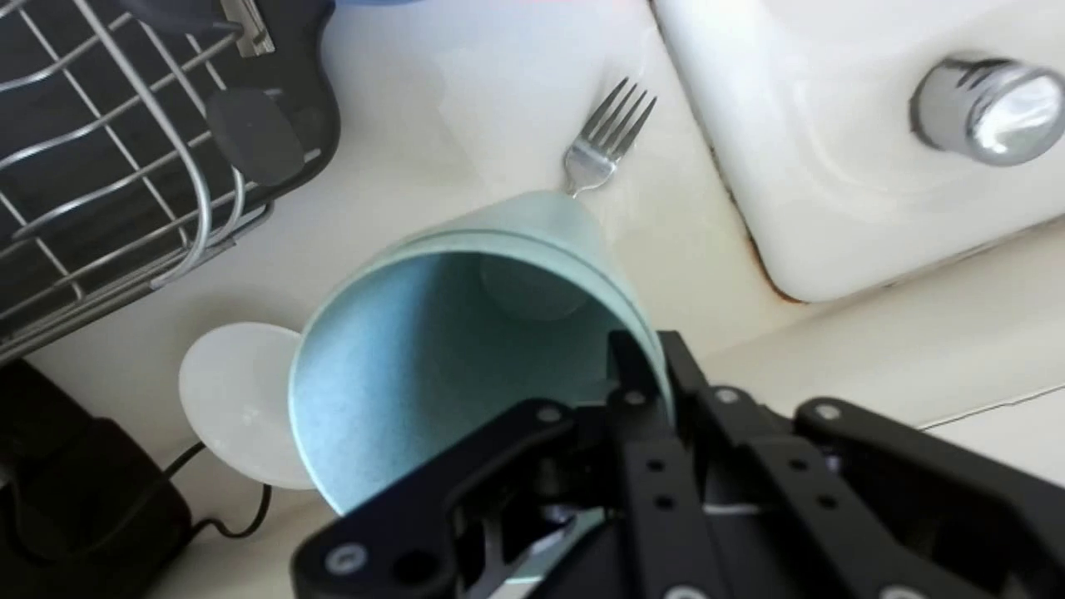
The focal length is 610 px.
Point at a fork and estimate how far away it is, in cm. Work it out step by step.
Position in the image: (604, 140)
Endpoints: (584, 126), (624, 153)
Size in the image = sqrt((624 - 584)^2 + (153 - 126)^2) = 48 px
Actual size: about 2.7 cm
Depth = focal length * actual size / size in the image = 610 * 2.7 / 48 = 34.3 cm
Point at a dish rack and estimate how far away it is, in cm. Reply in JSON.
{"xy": [116, 219], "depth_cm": 35.3}
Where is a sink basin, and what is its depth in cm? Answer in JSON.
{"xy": [870, 206], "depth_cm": 32.9}
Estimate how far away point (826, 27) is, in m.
0.298
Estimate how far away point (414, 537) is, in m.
0.088
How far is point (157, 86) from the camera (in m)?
0.309
